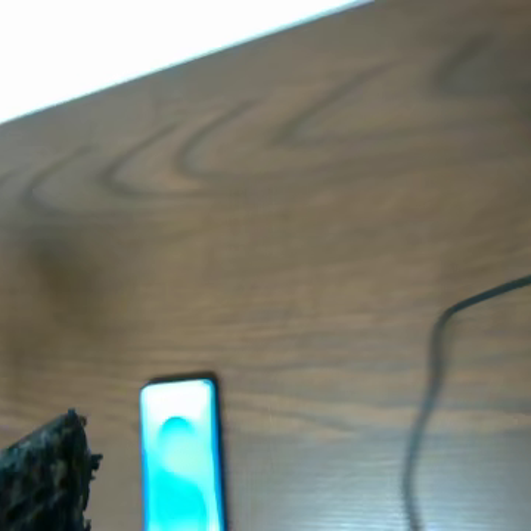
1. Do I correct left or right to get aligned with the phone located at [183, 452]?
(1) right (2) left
(2)
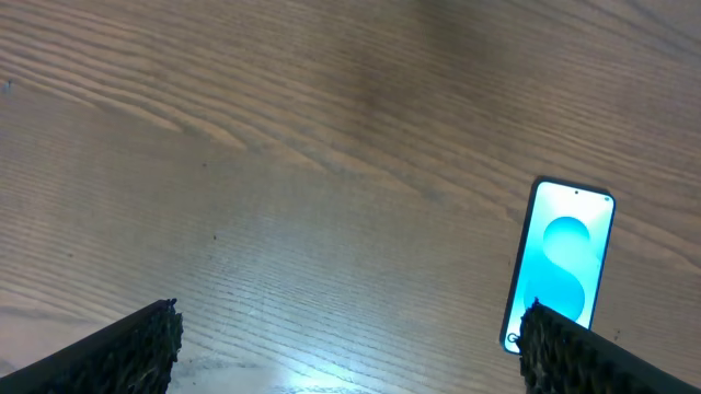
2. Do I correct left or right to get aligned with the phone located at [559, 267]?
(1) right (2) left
(1)
